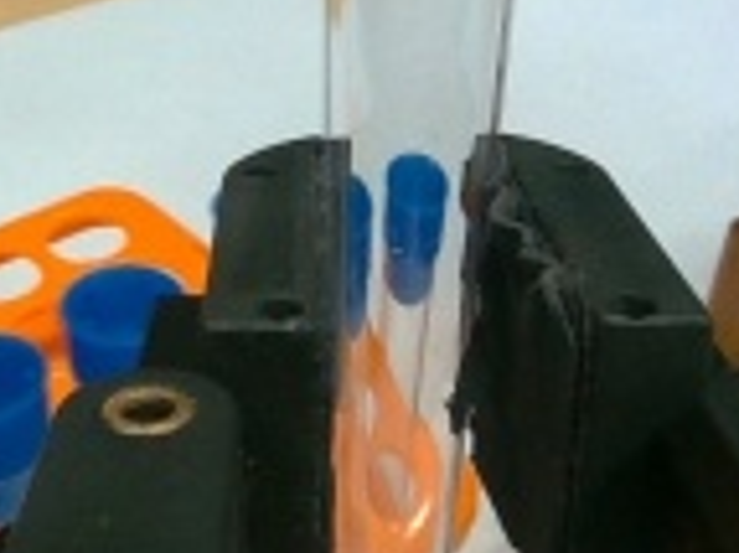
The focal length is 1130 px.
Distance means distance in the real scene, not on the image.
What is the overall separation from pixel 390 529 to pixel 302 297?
2.6 centimetres

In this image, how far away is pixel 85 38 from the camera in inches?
16.69

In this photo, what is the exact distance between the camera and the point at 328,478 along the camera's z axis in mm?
83

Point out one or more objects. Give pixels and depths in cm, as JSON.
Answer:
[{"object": "upright blue-capped tube", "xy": [421, 167], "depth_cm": 7.6}]

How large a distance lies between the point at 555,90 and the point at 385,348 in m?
0.36

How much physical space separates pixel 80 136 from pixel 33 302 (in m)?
0.15

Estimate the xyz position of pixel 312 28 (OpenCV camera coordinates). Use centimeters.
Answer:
(-2.4, -10.0, 44.8)

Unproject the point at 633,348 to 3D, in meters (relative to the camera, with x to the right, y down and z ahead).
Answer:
(0.017, 0.005, 0.074)

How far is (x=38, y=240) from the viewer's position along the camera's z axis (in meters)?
0.25

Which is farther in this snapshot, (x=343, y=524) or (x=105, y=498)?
(x=343, y=524)

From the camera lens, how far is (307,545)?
0.276 feet

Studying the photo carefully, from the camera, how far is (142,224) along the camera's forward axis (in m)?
0.26

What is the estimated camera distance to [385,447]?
9.0 centimetres

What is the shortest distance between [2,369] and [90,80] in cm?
29.0

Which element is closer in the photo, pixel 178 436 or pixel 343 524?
pixel 178 436

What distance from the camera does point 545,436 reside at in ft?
0.26

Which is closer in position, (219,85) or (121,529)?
(121,529)

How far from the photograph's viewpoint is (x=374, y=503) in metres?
0.09
